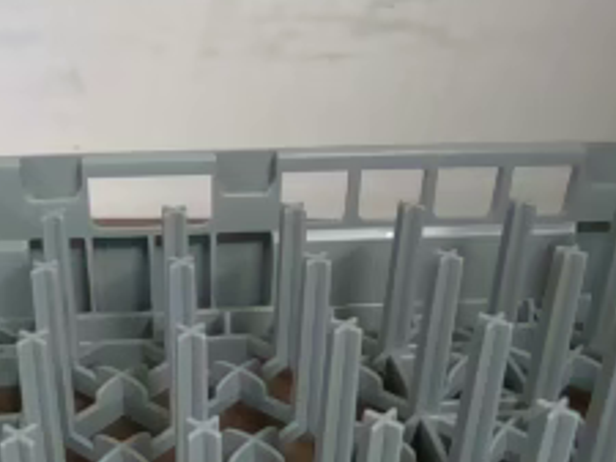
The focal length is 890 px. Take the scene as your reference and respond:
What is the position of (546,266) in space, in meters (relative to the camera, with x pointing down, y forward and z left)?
(0.020, 0.484, -0.124)

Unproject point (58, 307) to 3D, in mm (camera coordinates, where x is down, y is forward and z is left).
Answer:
(35, 397, 114)

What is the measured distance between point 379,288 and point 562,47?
23.5cm

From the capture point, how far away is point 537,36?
1.987 ft

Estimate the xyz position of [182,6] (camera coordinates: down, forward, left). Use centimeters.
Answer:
(-14.0, 57.0, 8.1)

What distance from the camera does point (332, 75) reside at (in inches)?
23.59

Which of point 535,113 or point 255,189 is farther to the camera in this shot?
point 535,113

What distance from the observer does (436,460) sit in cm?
37.6

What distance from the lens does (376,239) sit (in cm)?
47.3

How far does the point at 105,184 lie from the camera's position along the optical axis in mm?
551

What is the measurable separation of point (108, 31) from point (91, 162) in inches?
6.65

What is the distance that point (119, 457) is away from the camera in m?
0.345

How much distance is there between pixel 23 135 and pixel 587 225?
1.175 ft

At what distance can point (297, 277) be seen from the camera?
44.8cm

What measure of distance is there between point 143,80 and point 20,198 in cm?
18.1

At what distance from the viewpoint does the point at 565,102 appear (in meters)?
0.627

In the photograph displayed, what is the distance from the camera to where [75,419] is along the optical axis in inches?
14.60

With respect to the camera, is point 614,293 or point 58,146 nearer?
point 614,293

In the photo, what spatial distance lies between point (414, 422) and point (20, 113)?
1.138 feet

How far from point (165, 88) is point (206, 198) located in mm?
132
